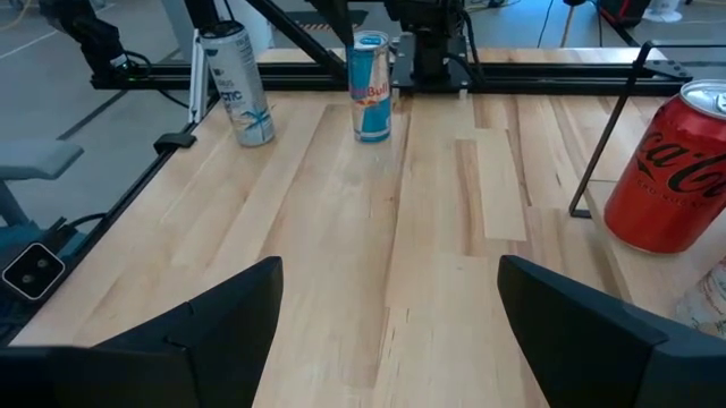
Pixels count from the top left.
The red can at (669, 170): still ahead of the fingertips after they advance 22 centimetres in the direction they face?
No
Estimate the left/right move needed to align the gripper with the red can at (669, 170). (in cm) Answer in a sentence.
Seen from the wrist camera, the red can at (669, 170) is offset from the fingertips by 20.0 centimetres right.
